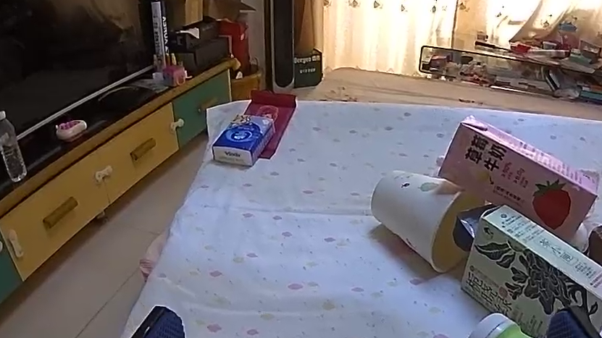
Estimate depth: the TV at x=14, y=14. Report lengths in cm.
The TV at x=14, y=14 has a depth from the camera of 115.5 centimeters.
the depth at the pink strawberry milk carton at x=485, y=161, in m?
The z-distance from the camera to the pink strawberry milk carton at x=485, y=161 is 0.337 meters.
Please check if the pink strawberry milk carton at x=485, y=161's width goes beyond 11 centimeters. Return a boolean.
False
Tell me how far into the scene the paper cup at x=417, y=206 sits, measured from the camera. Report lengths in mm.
The paper cup at x=417, y=206 is at a depth of 369 millimeters.
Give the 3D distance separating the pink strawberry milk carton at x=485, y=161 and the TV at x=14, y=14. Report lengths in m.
Between the pink strawberry milk carton at x=485, y=161 and the TV at x=14, y=14, the distance is 1.694 meters.
